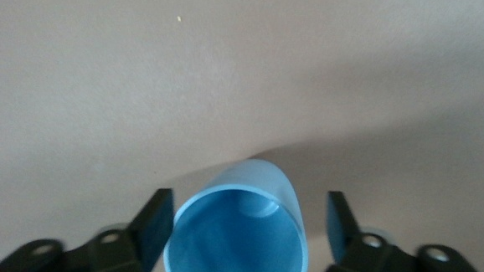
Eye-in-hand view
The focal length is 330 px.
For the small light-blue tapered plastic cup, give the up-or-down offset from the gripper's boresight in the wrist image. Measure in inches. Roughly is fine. down: 2 inches
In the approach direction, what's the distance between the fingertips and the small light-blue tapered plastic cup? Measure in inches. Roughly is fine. about 3 inches
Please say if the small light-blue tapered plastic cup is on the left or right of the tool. left
